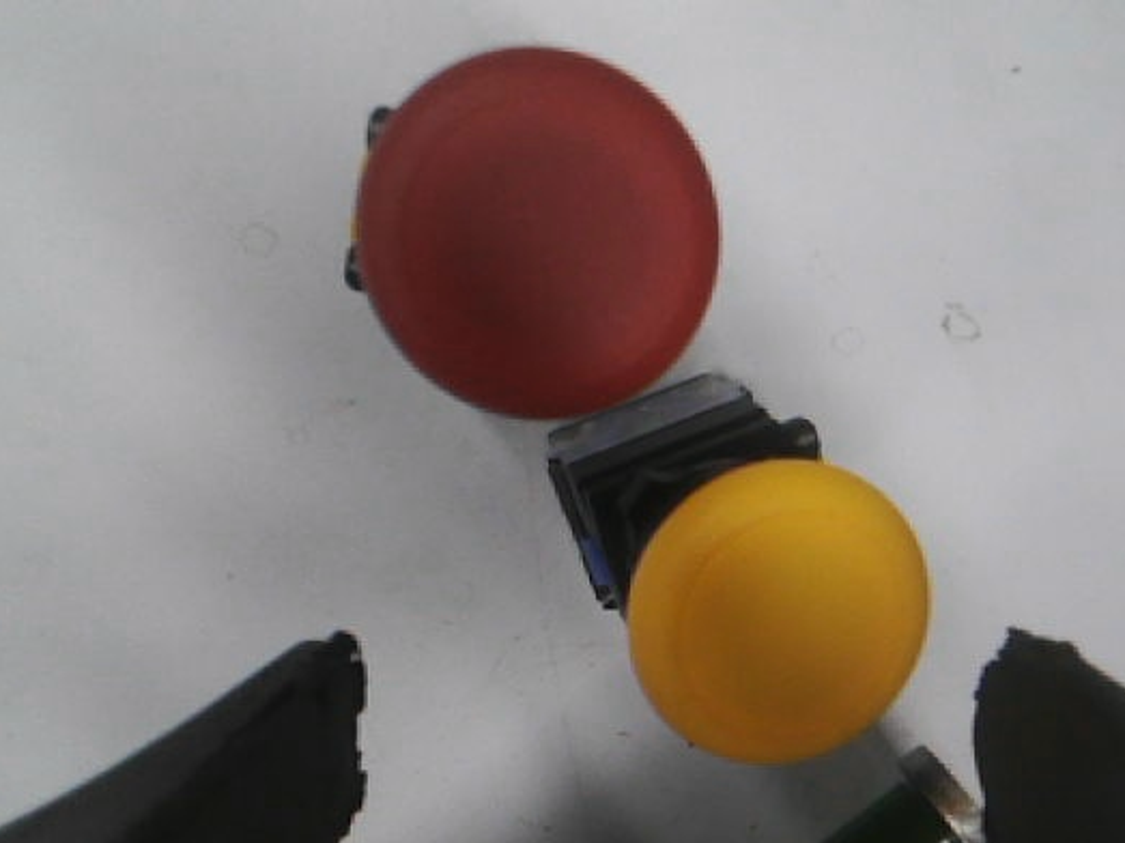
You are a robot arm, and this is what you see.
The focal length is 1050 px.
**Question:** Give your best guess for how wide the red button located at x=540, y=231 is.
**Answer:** 1.5 inches

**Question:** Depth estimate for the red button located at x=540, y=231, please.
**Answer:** 4.3 inches

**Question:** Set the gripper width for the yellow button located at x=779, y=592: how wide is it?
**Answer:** 1.5 inches

